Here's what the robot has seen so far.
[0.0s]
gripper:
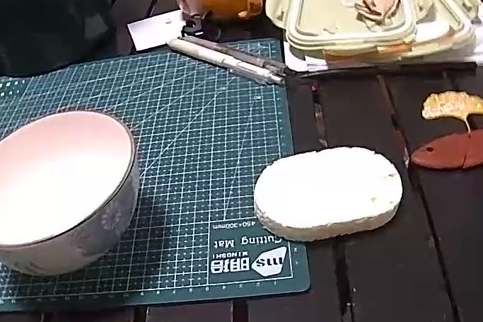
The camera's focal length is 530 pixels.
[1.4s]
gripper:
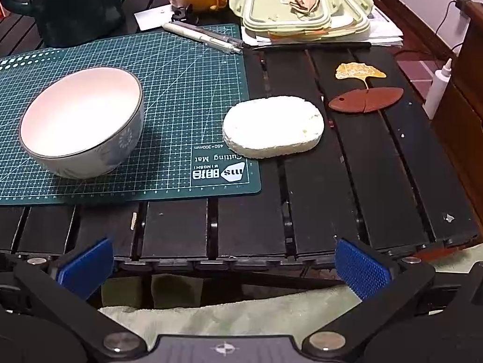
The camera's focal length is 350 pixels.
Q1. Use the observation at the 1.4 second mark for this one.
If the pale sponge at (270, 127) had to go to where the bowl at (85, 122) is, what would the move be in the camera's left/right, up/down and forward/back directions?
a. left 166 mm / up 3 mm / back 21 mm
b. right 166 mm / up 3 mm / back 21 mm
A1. a

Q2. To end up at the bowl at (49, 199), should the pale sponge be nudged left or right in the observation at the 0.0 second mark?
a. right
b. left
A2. b

